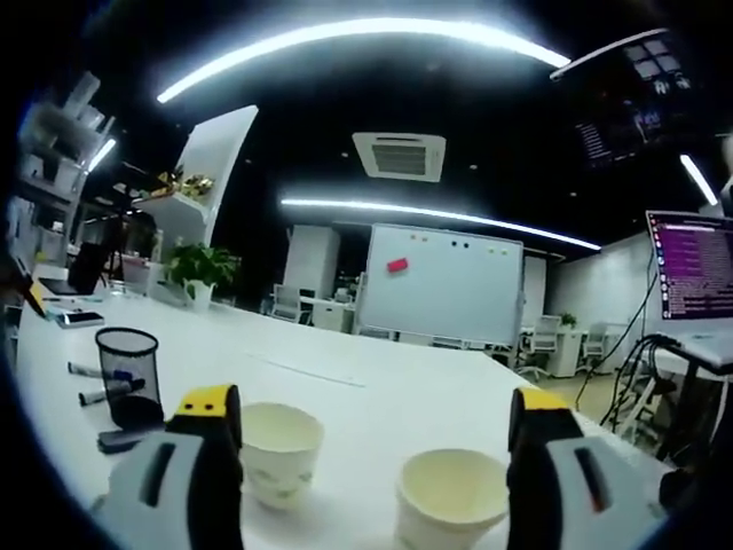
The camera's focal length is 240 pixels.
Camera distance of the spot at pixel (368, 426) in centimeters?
29.9 cm
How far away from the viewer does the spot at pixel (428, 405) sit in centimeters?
39.8 cm
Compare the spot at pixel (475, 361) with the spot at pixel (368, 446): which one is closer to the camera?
The spot at pixel (368, 446)
